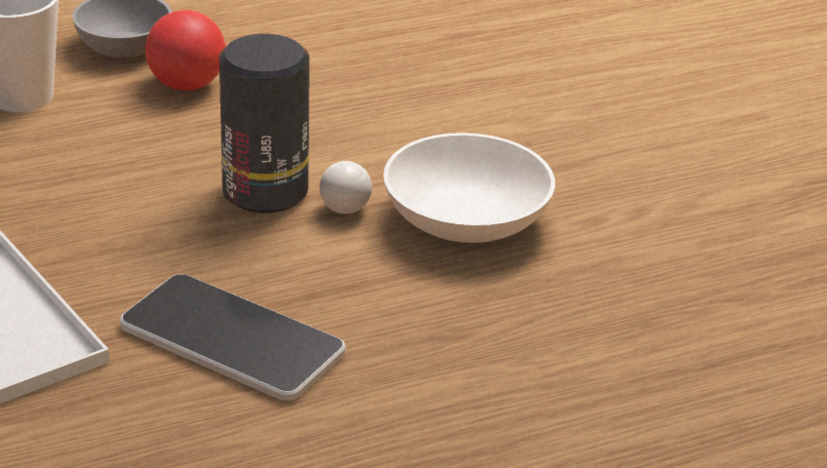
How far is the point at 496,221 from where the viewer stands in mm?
1286

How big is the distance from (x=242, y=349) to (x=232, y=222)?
16.5 cm

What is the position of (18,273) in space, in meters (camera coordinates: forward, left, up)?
(1.268, 0.281, -0.028)

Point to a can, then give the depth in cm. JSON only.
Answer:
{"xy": [264, 122], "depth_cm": 130.0}

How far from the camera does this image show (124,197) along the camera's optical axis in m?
1.36

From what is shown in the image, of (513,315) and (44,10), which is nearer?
(513,315)

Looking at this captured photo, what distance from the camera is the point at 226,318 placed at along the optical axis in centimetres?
122.5

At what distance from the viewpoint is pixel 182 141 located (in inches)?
56.30

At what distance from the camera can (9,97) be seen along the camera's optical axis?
1.45 meters

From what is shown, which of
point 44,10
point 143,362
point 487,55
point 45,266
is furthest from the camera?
point 487,55

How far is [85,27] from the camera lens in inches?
61.02

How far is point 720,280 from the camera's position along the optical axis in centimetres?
130.0

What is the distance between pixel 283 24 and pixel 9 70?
0.903ft

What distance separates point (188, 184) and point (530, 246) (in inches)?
10.60

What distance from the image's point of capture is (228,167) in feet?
4.38

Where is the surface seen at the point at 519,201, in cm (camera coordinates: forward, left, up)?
(136.2, -8.1, 2.5)

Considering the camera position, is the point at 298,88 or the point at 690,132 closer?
the point at 298,88

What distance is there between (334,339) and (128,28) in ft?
1.59

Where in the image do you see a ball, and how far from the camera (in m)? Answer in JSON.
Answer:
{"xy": [345, 187], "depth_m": 1.327}
